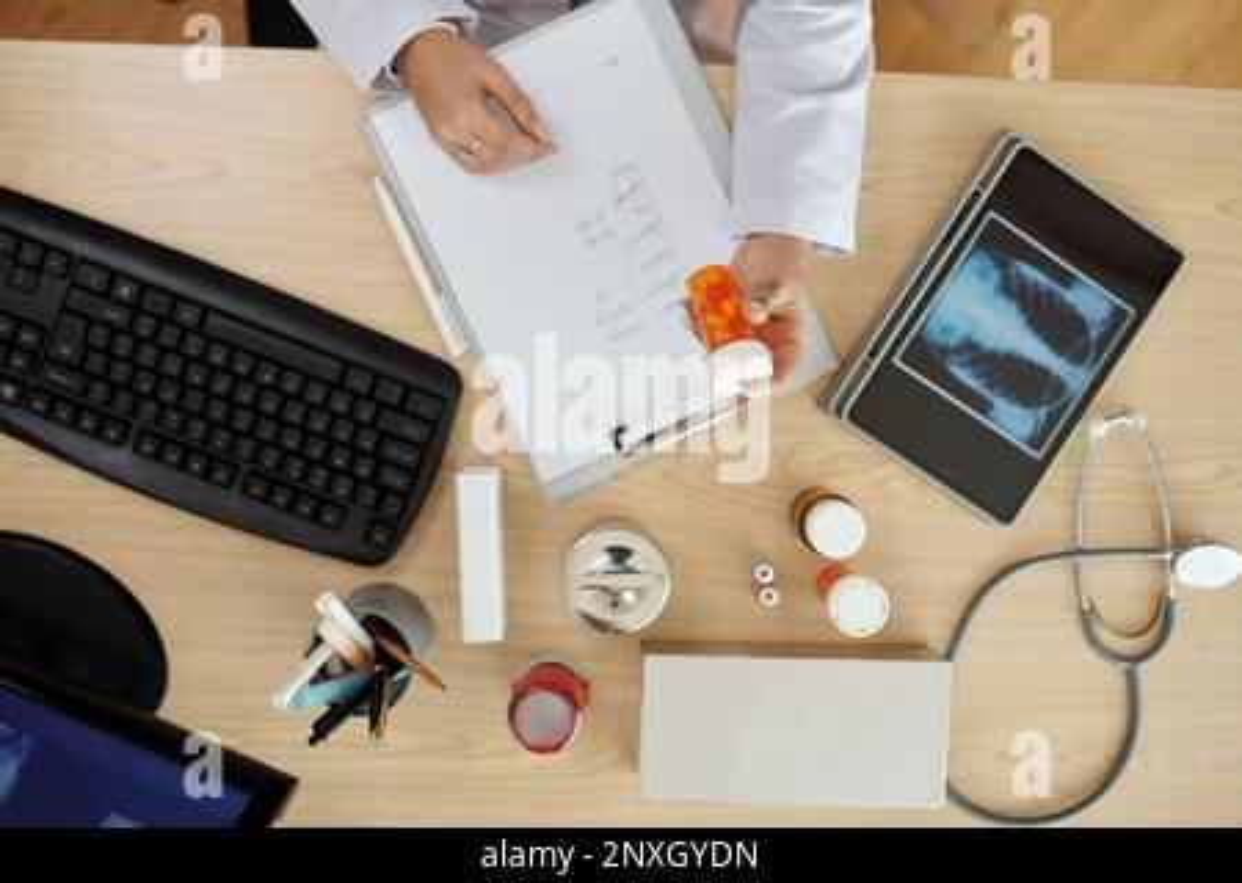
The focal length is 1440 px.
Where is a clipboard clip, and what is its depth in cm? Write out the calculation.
Location: (674, 431)
Opposite edges: (616, 451), (749, 401)
Size in pixels = sqrt((749 - 616)^2 + (451 - 401)^2) = 142 px
Real size ≈ 9.6 cm
Depth = focal length * real size / size in pixels = 1440 * 9.6 / 142 = 97.4 cm
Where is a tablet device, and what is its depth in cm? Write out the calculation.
Location: (1006, 329)
Opposite edges: (917, 467), (1094, 191)
Size in pixels = sqrt((1094 - 917)^2 + (467 - 191)^2) = 328 px
Real size ≈ 22.3 cm
Depth = focal length * real size / size in pixels = 1440 * 22.3 / 328 = 97.9 cm
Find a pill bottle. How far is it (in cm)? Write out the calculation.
Location: (727, 332)
Opposite edges: (702, 269), (746, 390)
Size in pixels = sqrt((746 - 702)^2 + (390 - 269)^2) = 129 px
Real size ≈ 8.3 cm
Depth = focal length * real size / size in pixels = 1440 * 8.3 / 129 = 92.7 cm
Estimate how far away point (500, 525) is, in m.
0.971
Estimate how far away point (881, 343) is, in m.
0.979
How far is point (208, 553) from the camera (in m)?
0.976
